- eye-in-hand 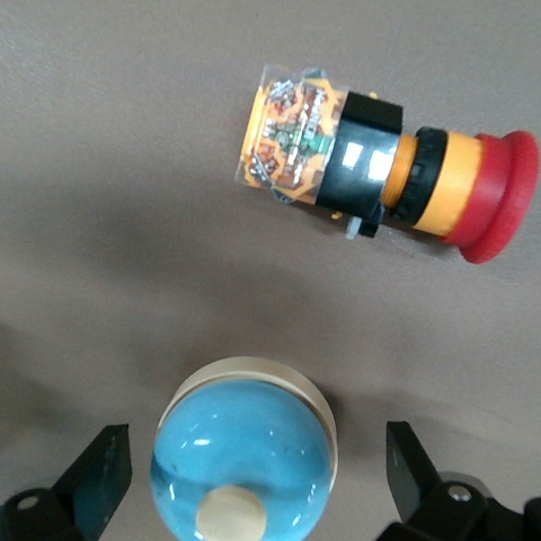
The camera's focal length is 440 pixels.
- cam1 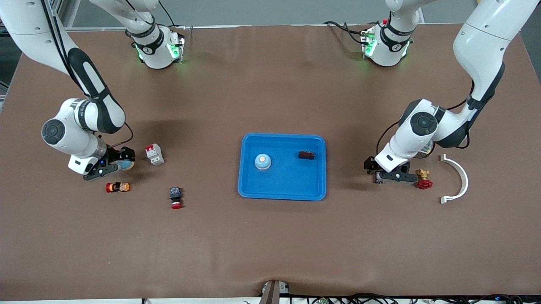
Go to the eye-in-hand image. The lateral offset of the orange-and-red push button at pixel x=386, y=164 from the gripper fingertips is 1.4 in to the right.
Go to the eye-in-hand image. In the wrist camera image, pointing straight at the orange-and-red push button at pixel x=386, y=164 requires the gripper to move up.
